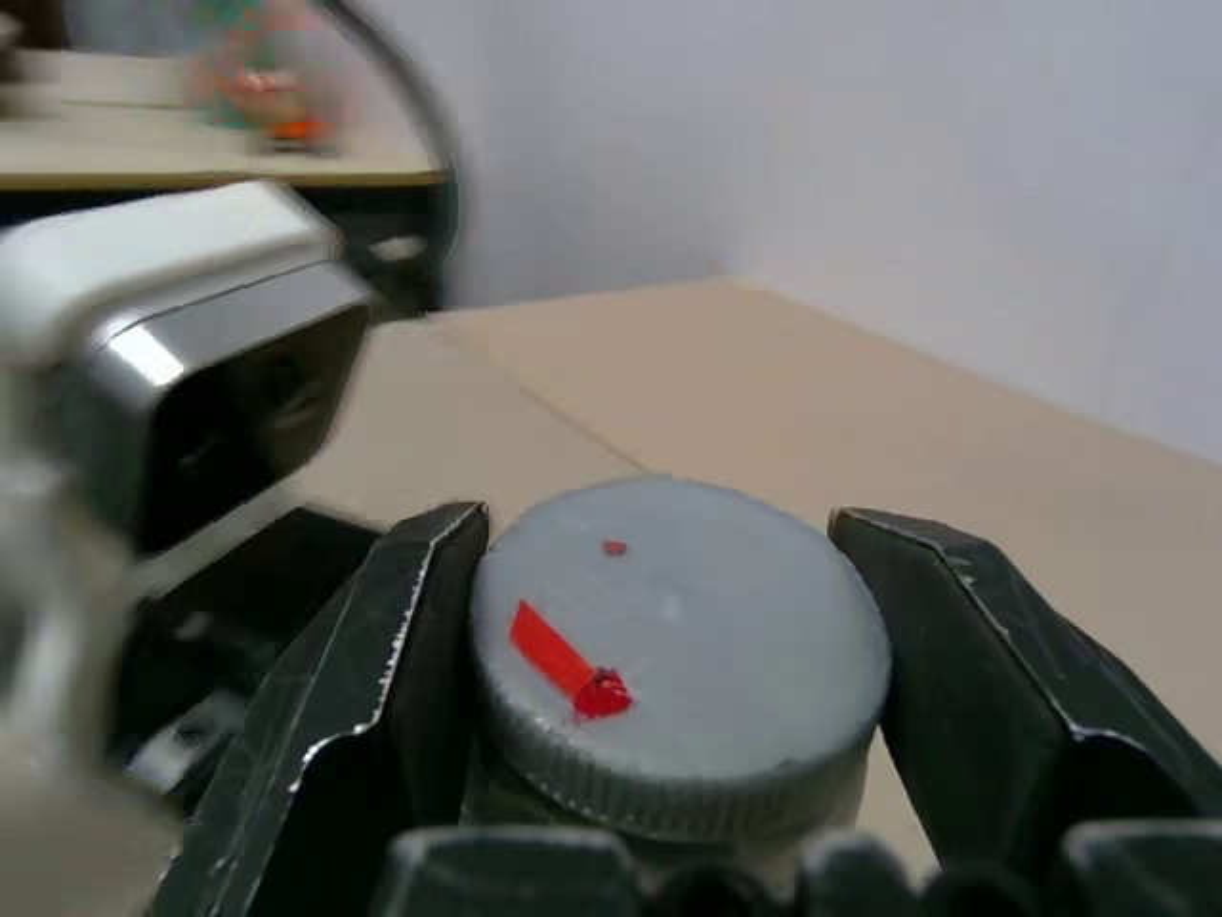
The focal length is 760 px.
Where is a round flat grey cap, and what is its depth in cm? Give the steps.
Pixel: (678, 640)
Edge pixels: (469, 625), (877, 721)
Size in pixels = sqrt((877 - 469)^2 + (721 - 625)^2) = 419 px
Actual size: about 4.2 cm
Distance from the camera = focal length * actual size / size in pixels = 760 * 4.2 / 419 = 7.6 cm
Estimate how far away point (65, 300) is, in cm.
8.9
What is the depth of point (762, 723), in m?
0.07
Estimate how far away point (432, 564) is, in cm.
7.7
